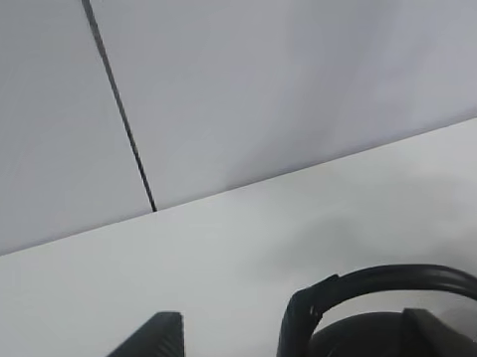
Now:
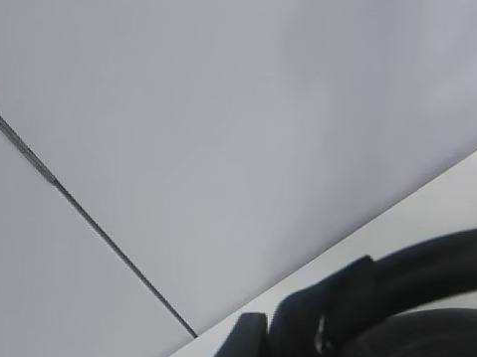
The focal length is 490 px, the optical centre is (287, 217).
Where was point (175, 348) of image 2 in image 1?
[137, 215]
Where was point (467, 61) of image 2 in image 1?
[405, 74]
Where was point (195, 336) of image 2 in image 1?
[154, 210]
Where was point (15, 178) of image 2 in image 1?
[79, 40]
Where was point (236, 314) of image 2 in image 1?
[190, 204]
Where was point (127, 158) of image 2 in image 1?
[160, 55]
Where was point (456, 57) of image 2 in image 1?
[398, 69]
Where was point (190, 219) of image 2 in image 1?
[185, 117]
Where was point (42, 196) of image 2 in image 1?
[92, 60]
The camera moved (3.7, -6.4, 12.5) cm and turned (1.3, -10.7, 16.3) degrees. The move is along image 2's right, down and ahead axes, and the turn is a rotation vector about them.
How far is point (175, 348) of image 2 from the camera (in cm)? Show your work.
In image 1: (137, 215)
Lens distortion: small
With the camera's turn undone = (137, 215) rotated by (-1.3, 10.7, -16.3) degrees = (238, 254)
Parallax in y = 254 - 348 = -94 px
Pixels from centre = 254 - 217 = 37 px
Depth = (focal length · move down - pixels from centre · move ahead) / parallax = (490 · (-6.4) - 37 · 12.5) / (-94) = (-3136 - 462.5) / (-94) = -3598.5 / (-94) = 38.3 cm
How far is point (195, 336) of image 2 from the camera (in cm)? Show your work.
In image 1: (154, 210)
Lens distortion: small
With the camera's turn undone = (154, 210) rotated by (-1.3, 10.7, -16.3) degrees = (252, 245)
Parallax in y = 245 - 336 = -91 px
Pixels from centre = 245 - 217 = 28 px
Depth = (focal length · move down - pixels from centre · move ahead) / parallax = (490 · (-6.4) - 28 · 12.5) / (-91) = (-3136 - 350) / (-91) = -3486 / (-91) = 38.3 cm
